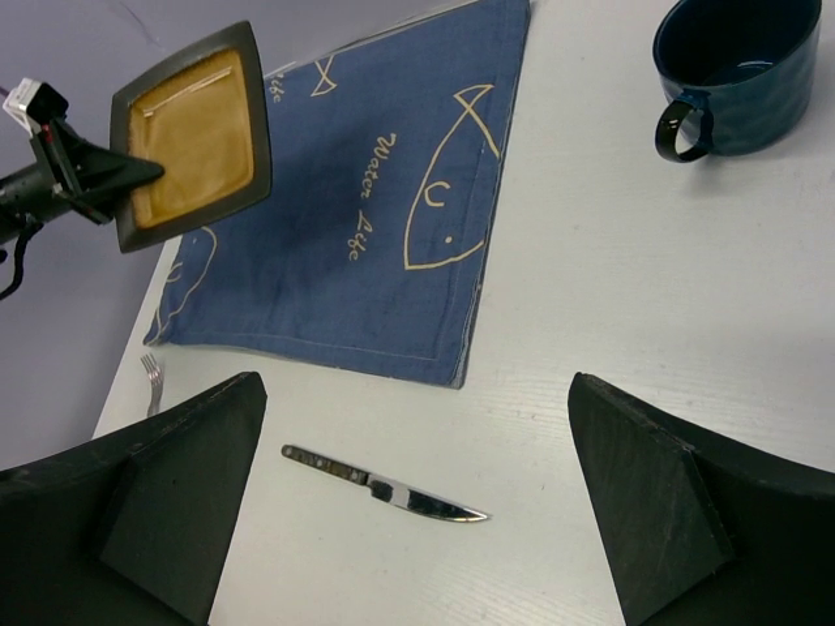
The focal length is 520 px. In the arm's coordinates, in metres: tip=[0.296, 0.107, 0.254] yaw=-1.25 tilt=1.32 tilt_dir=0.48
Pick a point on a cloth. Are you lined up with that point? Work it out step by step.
Cloth: pixel (379, 222)
Going straight down, the gripper lands at: (625, 468)
Gap right in the picture ~ -0.207 m
Gap up in the picture ~ 0.267 m
Picture right, in the arm's axes = (cos(yaw), sin(yaw)) = (cos(-1.25), sin(-1.25)) = (0.315, -0.949)
Picture up, in the arm's axes = (-sin(yaw), cos(yaw)) = (0.949, 0.315)
Move = gap right * picture right + gap up * picture up = -0.207 * (0.315, -0.949) + 0.267 * (0.949, 0.315) = (0.188, 0.281) m
New position = tip + move = (0.296, 0.107) + (0.188, 0.281) = (0.484, 0.388) m
Length of the move = sqrt(0.188**2 + 0.281**2) = 0.338 m
Lined up (within 0.02 m)? 0.338 >= 0.02, so no
